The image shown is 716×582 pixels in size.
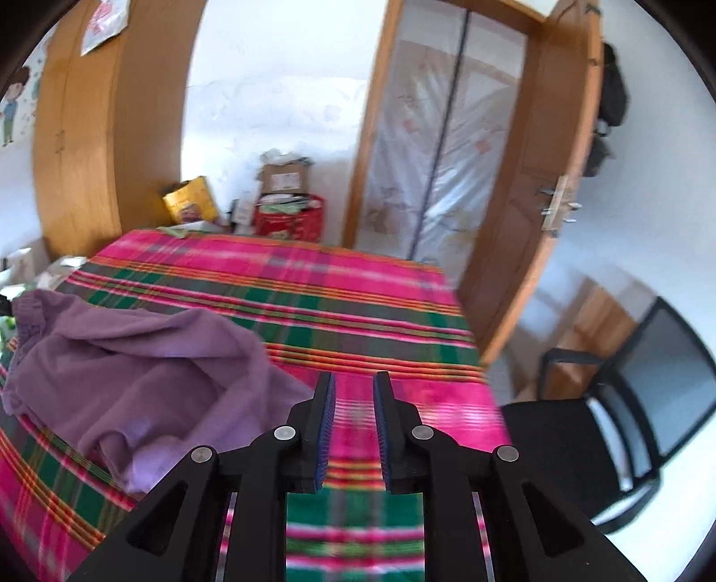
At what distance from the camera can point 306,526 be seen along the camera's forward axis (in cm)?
16.0

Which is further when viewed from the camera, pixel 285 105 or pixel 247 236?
pixel 285 105

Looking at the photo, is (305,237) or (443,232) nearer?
(305,237)

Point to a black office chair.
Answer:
(627,417)

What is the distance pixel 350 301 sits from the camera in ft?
1.349

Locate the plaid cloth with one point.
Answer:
[313,309]

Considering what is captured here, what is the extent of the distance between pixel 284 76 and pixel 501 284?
4.430 ft

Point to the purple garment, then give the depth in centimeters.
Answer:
(134, 372), 19.0 centimeters

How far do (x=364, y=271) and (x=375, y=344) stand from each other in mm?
184

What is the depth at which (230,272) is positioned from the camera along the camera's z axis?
16.50 inches

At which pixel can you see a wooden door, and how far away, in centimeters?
[551, 179], 63.4 centimeters

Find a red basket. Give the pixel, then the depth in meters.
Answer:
[289,220], 1.089 meters

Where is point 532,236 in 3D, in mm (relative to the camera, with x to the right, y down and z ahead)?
(564, -231, 744)

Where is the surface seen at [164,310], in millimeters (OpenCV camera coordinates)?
(-270, 5, 317)

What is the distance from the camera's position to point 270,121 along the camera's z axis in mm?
1063

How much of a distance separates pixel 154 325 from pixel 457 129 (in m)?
1.702

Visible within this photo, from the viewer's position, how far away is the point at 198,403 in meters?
0.194

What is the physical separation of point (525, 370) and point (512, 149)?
1199 millimetres

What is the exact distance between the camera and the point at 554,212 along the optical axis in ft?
1.938

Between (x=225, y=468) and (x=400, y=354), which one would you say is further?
(x=400, y=354)

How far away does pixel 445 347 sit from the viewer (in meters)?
0.357

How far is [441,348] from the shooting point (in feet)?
1.168
